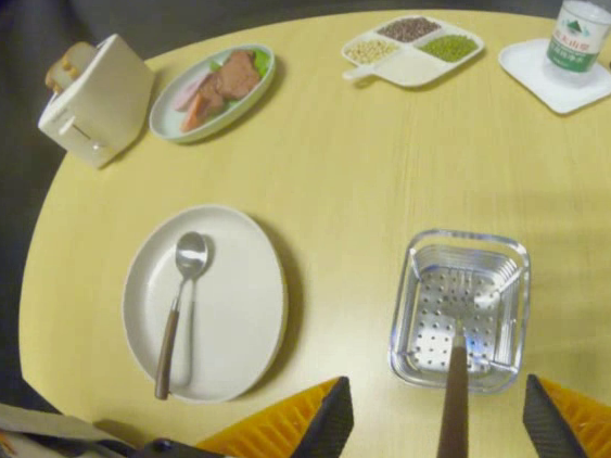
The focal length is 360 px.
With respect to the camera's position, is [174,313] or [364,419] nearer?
[364,419]

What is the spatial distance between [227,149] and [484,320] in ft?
1.261

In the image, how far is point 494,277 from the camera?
253mm

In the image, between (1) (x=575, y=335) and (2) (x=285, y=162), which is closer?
(1) (x=575, y=335)

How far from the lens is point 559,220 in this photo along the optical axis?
0.280m

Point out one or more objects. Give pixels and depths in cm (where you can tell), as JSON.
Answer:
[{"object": "water bottle", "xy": [585, 15]}, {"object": "toaster", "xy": [98, 102]}, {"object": "metal perforated cutlery holder", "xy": [508, 257]}, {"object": "fork", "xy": [453, 420]}, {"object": "white plate", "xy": [239, 312], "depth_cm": 35.2}, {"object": "spoon", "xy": [177, 312], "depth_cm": 35.5}]

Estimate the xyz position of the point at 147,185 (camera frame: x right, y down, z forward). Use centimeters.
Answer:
(-24.6, -7.6, 49.6)

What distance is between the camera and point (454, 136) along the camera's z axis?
35.1 cm

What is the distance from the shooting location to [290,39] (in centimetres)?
52.9

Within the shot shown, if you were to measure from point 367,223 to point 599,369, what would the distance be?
0.283 metres

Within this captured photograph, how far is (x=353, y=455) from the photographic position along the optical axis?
0.270 m

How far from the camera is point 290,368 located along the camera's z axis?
32.2cm

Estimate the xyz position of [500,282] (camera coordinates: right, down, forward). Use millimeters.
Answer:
(155, 50, 251)

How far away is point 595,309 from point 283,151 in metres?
0.393

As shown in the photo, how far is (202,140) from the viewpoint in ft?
1.588

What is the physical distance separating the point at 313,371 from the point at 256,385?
0.066 meters

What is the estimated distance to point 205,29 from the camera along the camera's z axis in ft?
2.277
